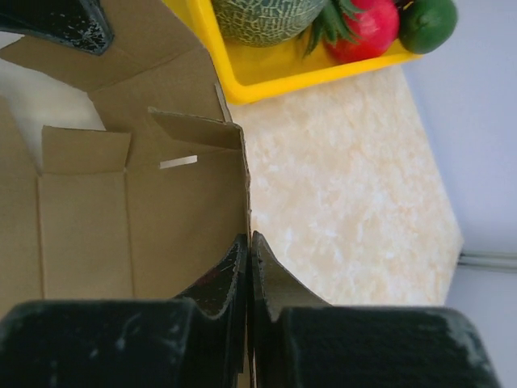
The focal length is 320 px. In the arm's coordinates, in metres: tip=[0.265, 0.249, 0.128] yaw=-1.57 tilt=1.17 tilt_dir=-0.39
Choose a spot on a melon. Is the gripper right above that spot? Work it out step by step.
Melon: at (257, 23)
Going straight down, the gripper lands at: (209, 239)
Offset right in the picture: about 0.038 m
Offset up in the picture: about 0.153 m
Picture right, in the arm's axes = (cos(yaw), sin(yaw)) = (cos(-1.57), sin(-1.57)) = (0.001, -1.000)
Picture up, in the arm's axes = (-sin(yaw), cos(yaw)) = (1.000, 0.001)
Move = offset right * picture right + offset up * picture up = 0.038 * (0.001, -1.000) + 0.153 * (1.000, 0.001) = (0.153, -0.038) m
Target = tip + move = (0.265, 0.249) + (0.153, -0.038) = (0.418, 0.211) m
Distance to move = sqrt(0.153^2 + (-0.038)^2) = 0.158 m
Lined up (within 0.02 m)? 0.158 >= 0.02, so no
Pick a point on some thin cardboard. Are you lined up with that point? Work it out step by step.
Thin cardboard: at (102, 224)
Going straight down, the gripper lands at: (209, 239)
Offset right in the picture: about -0.038 m
Offset up in the picture: about 0.010 m
Picture right, in the arm's axes = (cos(yaw), sin(yaw)) = (cos(-1.57), sin(-1.57)) = (0.001, -1.000)
Picture up, in the arm's axes = (-sin(yaw), cos(yaw)) = (1.000, 0.001)
Move = offset right * picture right + offset up * picture up = -0.038 * (0.001, -1.000) + 0.010 * (1.000, 0.001) = (0.010, 0.038) m
Target = tip + move = (0.265, 0.249) + (0.010, 0.038) = (0.275, 0.287) m
Distance to move = sqrt(0.010^2 + 0.038^2) = 0.039 m
Lined up (within 0.02 m)? 0.039 >= 0.02, so no
